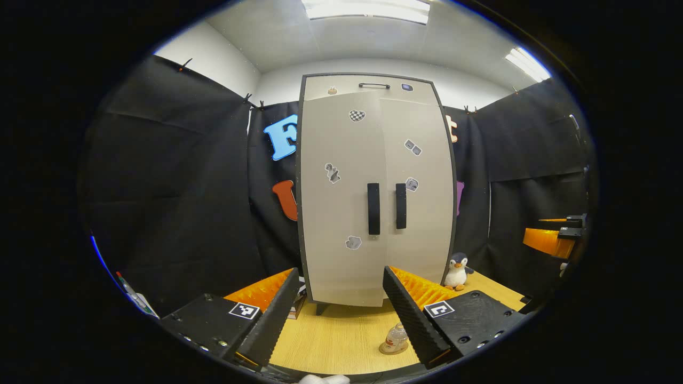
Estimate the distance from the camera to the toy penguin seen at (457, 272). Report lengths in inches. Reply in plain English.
It's about 23.2 in away.

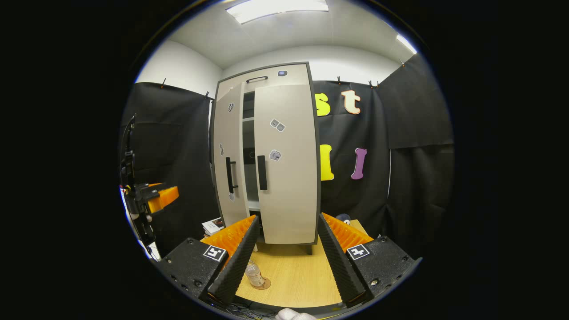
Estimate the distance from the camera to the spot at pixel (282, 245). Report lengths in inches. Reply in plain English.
It's about 26.8 in away.

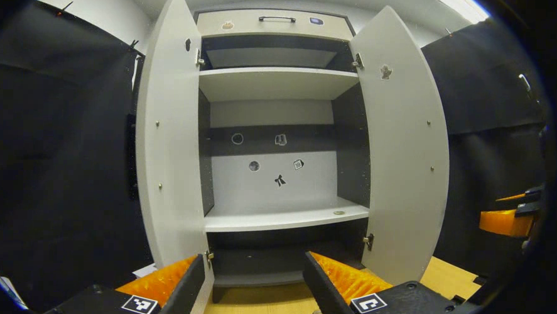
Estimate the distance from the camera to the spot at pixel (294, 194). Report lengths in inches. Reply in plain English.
It's about 29.7 in away.

